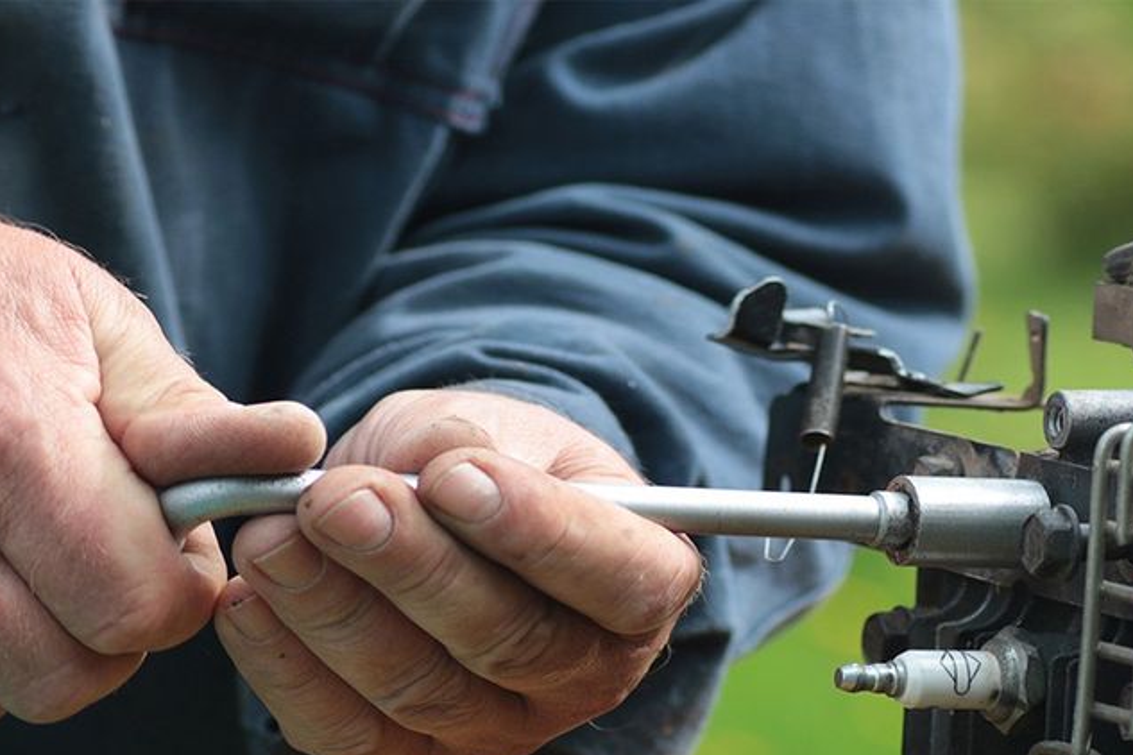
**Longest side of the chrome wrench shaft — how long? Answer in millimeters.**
203 mm.

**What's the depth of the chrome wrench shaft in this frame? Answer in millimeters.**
914 mm.

